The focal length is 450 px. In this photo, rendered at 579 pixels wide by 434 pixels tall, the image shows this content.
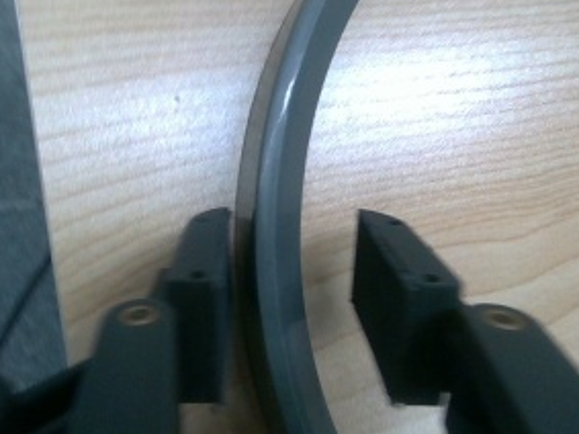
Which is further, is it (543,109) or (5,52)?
(5,52)

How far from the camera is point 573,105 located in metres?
0.140

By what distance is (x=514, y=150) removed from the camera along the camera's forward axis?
134mm

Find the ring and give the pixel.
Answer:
(277, 166)

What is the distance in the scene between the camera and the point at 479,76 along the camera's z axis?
132 mm

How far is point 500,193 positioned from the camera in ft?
0.435

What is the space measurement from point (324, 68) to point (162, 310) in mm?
65

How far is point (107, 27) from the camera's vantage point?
0.347 feet

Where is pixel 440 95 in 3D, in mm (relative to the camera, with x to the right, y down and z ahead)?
(42, -34, 129)

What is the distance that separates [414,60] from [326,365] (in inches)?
3.41

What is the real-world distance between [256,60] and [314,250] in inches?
2.03

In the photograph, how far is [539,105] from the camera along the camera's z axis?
13.7 cm

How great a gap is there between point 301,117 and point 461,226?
0.060m

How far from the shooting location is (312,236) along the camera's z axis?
11.8 centimetres

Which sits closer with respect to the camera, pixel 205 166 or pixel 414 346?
pixel 414 346

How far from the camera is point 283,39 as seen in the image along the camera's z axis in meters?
0.098

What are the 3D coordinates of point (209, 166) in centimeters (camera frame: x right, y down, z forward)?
(-2.0, -1.3, 11.1)

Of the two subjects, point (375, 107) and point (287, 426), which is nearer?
point (287, 426)
